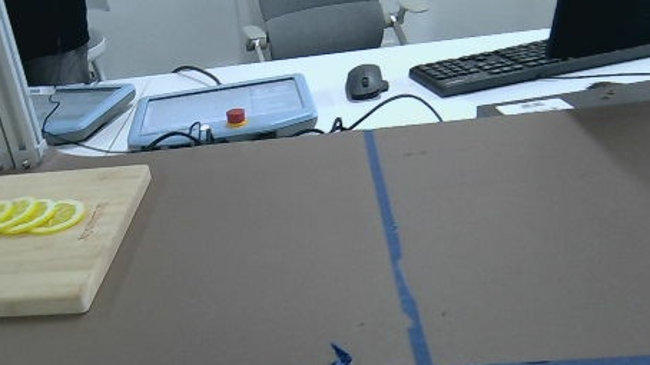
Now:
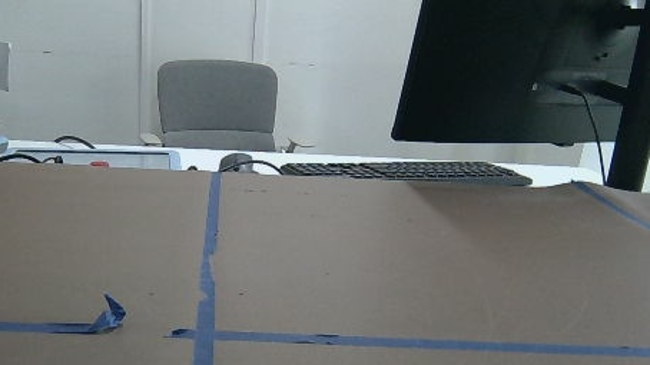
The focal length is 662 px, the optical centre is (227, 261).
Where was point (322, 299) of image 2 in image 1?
[521, 311]
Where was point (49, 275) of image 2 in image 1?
[264, 310]
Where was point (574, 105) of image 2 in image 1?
out of view
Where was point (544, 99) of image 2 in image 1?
out of view
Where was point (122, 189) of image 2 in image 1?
[286, 174]
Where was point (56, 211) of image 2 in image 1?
[237, 217]
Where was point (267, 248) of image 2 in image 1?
[449, 243]
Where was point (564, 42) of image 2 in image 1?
out of view
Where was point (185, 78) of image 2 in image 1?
out of view
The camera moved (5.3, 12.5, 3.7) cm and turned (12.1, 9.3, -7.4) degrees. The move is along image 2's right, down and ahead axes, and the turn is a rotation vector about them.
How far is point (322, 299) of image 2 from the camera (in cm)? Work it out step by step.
In image 1: (521, 311)
Lens distortion: small
Corrected for the turn = (521, 311) rotated by (-12.1, -9.3, 7.4) degrees = (392, 480)
Parallax in y = 480 - 299 = 181 px
Pixels from centre = 480 - 261 = 219 px
Depth = (focal length * move down - pixels from centre * move ahead) / parallax = (662 * 12.5 - 219 * 3.7) / 181 = (8275 - 810.3) / 181 = 7464.7 / 181 = 41.2 cm
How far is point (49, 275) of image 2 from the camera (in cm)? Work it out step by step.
In image 1: (264, 310)
Lens distortion: small
Corrected for the turn = (264, 310) rotated by (-12.1, -9.3, 7.4) degrees = (139, 453)
Parallax in y = 453 - 275 = 178 px
Pixels from centre = 453 - 261 = 192 px
Depth = (focal length * move down - pixels from centre * move ahead) / parallax = (662 * 12.5 - 192 * 3.7) / 178 = (8275 - 710.4) / 178 = 7564.6 / 178 = 42.5 cm
